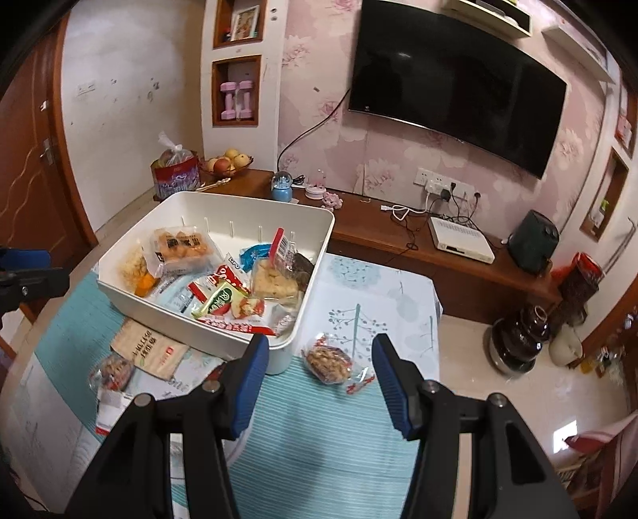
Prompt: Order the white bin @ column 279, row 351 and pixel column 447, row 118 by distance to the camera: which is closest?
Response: white bin @ column 279, row 351

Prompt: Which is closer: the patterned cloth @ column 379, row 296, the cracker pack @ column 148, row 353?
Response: cracker pack

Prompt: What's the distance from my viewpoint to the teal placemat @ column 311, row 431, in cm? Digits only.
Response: 22.1

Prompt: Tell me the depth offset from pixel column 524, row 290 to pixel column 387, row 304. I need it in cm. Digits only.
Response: -55.6

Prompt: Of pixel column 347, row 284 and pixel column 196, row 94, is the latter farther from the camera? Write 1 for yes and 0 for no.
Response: 1

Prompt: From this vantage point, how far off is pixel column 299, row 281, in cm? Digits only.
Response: 33.6

